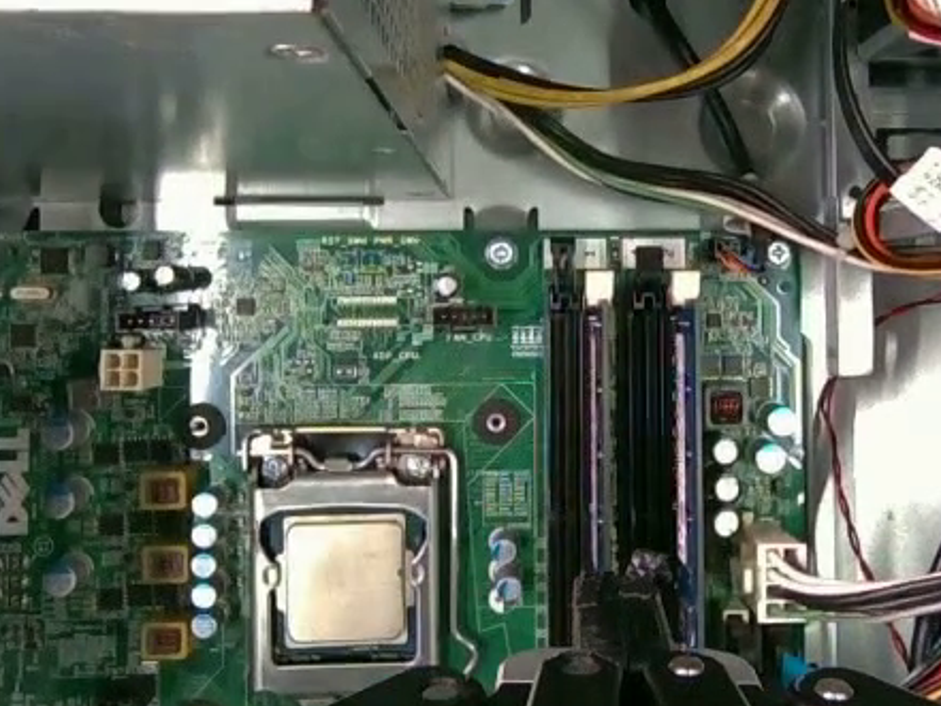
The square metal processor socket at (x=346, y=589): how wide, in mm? approximately 30 millimetres
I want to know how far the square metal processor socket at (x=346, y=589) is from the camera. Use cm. approximately 20.8 centimetres
